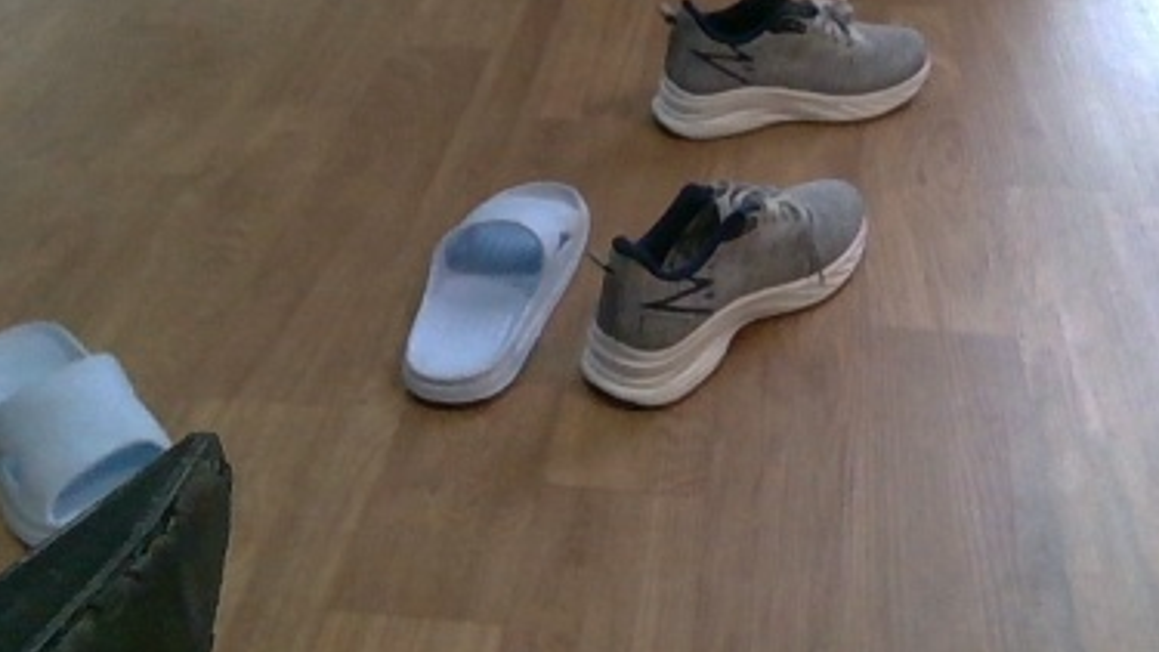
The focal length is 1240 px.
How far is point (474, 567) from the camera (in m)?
0.73
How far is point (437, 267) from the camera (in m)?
0.93
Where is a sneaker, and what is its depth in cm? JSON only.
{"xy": [740, 251], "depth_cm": 87.8}
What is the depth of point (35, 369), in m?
0.86
